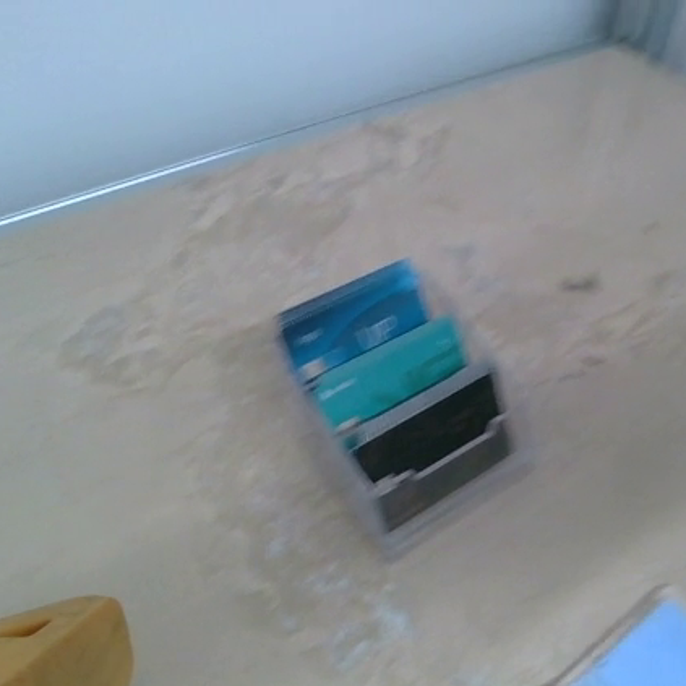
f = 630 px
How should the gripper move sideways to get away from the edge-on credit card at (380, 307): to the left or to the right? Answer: Right
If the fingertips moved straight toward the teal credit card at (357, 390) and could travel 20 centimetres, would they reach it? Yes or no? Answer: No
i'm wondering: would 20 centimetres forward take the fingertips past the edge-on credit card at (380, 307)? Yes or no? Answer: No
